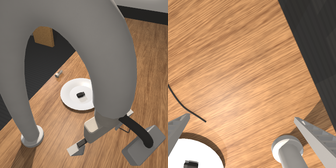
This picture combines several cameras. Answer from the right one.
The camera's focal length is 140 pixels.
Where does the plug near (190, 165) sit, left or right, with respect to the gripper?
Left.
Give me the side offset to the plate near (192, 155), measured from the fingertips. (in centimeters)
14.2cm to the left.
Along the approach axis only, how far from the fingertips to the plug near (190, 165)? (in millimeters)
Approx. 222mm.
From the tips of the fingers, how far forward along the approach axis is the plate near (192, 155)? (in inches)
Approx. 9.3in.
